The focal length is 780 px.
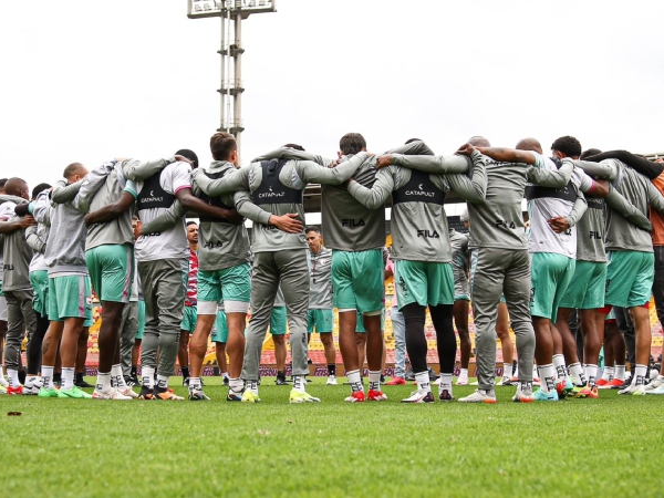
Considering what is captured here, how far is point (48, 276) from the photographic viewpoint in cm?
912

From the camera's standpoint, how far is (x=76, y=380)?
11.6 metres

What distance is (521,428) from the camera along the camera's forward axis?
4604 mm

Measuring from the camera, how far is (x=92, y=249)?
8.02 metres

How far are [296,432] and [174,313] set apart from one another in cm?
365

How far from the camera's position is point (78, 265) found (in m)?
8.60

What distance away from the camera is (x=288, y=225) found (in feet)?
23.4

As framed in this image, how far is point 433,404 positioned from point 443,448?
3116 mm

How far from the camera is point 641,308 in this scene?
8766 mm

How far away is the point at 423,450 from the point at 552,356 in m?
4.22

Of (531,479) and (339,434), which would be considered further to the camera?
(339,434)

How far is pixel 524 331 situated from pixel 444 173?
5.29 ft

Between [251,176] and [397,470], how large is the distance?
15.2 feet

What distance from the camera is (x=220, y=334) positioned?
14119 mm

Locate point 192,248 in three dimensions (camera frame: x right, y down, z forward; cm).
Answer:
(-229, -1, 1272)

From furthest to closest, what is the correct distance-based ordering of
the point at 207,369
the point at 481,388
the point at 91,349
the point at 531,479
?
the point at 91,349 → the point at 207,369 → the point at 481,388 → the point at 531,479

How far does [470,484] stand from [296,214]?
15.1 ft

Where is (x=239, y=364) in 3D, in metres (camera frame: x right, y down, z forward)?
(-0.90, 1.13, 7.62)

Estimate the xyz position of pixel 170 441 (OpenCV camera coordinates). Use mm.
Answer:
(-810, 966, 3914)

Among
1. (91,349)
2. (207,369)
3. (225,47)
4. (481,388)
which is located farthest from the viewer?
(225,47)

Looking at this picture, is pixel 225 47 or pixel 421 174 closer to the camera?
pixel 421 174

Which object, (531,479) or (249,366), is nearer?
(531,479)

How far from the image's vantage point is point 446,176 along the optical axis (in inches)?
284
